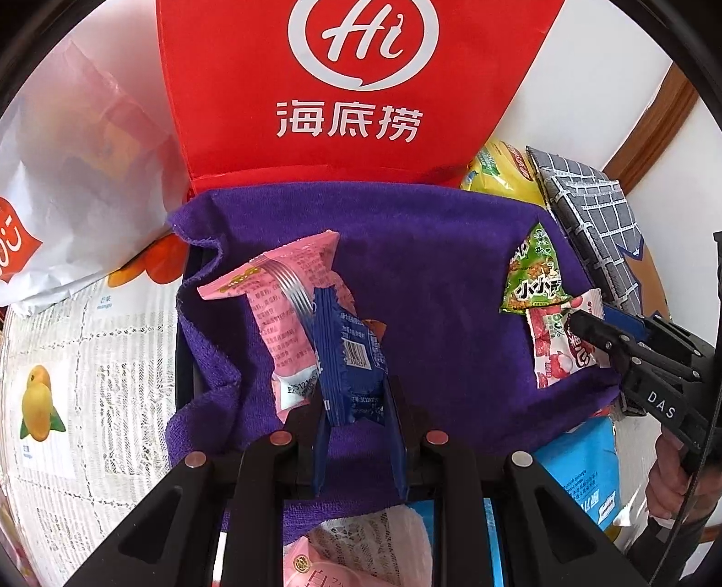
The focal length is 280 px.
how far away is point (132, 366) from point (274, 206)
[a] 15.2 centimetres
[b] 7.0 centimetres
a
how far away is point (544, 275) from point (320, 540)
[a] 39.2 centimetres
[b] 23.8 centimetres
b
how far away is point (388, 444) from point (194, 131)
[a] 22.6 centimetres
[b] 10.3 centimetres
a
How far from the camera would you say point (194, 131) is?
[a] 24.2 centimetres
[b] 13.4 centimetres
b
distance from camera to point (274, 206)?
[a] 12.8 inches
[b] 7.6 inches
b
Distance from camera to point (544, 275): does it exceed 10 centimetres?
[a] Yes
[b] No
a
